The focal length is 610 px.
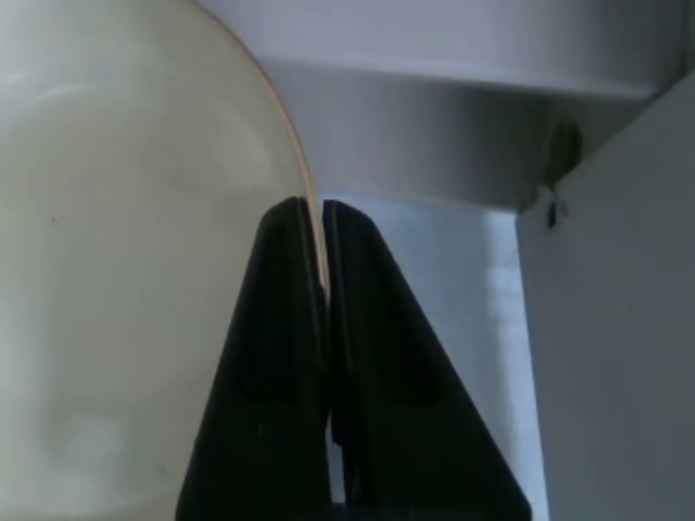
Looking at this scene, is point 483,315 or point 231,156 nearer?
point 231,156

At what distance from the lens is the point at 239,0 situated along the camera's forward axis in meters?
0.386

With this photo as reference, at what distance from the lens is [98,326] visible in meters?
0.156

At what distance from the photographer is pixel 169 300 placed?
15.3 cm

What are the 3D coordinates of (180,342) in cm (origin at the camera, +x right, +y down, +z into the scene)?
(-4.3, 2.1, 15.1)

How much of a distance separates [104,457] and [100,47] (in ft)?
0.352

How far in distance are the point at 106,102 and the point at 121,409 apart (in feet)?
0.272

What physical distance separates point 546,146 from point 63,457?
1.743 feet

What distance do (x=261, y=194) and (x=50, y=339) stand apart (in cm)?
7.2

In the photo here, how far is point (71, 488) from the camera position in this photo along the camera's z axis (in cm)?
15.0

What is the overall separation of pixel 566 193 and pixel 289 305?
48.1 centimetres

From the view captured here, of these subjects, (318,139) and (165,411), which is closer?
(165,411)

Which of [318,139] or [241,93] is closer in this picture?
[241,93]

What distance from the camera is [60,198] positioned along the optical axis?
16.1 centimetres

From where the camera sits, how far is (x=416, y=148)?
24.68 inches

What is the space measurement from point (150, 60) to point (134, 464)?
4.08 inches

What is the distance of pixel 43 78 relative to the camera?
160mm

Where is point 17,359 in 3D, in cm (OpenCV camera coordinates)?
(-9.1, 2.8, 15.8)

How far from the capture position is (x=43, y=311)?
159mm

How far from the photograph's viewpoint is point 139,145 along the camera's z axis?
15.7cm

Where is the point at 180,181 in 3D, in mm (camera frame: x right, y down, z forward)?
(-44, -21, 154)
